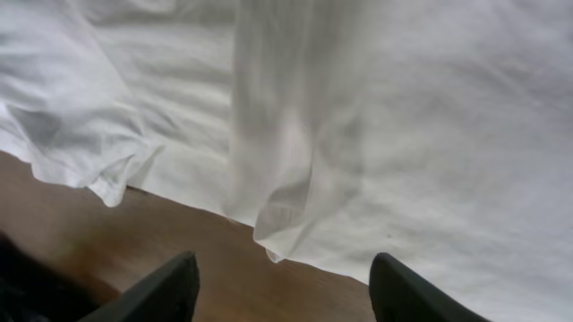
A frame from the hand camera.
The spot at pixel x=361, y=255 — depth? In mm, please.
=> About 181 mm.
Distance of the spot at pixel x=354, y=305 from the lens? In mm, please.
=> Roughly 192 mm from the viewpoint.
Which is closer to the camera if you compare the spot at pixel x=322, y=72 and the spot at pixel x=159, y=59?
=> The spot at pixel x=322, y=72 is in front.
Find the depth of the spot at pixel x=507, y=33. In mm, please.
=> 130 mm, roughly.
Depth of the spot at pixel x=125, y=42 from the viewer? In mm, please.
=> 194 mm from the camera.
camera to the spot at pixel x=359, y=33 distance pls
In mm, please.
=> The spot at pixel x=359, y=33 sits about 149 mm away.
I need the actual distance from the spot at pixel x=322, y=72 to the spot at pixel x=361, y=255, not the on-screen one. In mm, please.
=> Best guess: 113 mm.
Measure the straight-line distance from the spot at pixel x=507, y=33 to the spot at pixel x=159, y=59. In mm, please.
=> Best guess: 192 mm.
